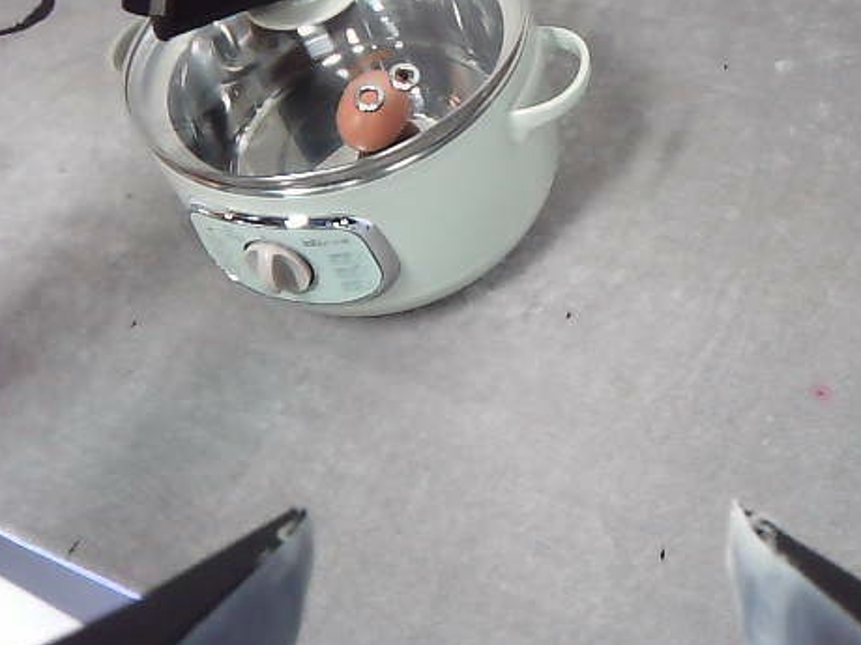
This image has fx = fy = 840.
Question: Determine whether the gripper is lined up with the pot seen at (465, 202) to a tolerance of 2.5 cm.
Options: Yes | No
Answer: No

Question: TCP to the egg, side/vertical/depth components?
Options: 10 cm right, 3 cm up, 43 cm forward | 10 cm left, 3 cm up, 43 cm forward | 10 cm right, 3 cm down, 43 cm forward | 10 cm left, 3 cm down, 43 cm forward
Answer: 10 cm left, 3 cm up, 43 cm forward

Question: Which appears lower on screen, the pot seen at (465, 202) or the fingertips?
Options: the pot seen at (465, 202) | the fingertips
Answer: the fingertips

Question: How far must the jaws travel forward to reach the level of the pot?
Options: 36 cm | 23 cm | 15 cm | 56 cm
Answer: 36 cm

